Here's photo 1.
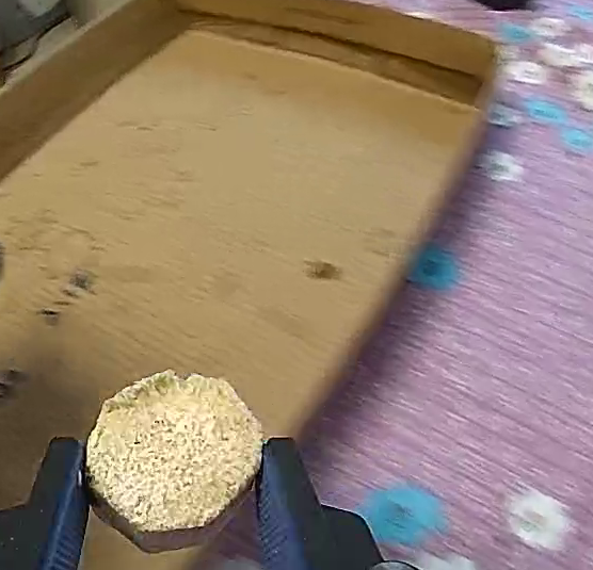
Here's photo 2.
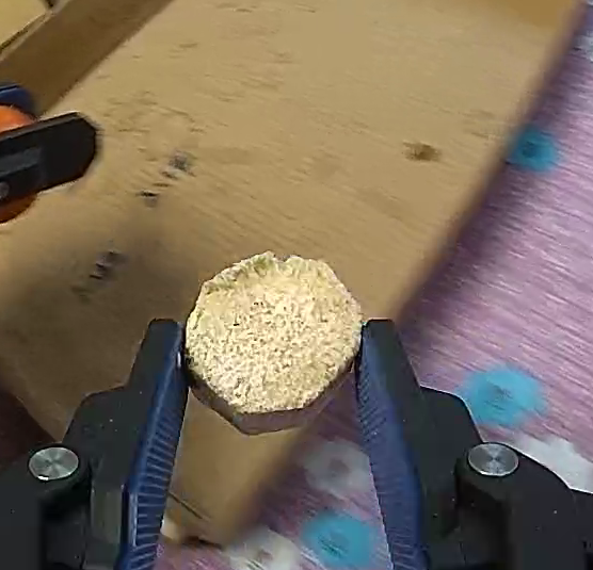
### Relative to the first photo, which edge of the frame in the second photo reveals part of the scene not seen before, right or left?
left

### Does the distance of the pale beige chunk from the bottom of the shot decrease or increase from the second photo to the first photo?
decrease

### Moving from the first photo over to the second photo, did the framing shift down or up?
down

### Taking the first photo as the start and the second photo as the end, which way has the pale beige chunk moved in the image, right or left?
right

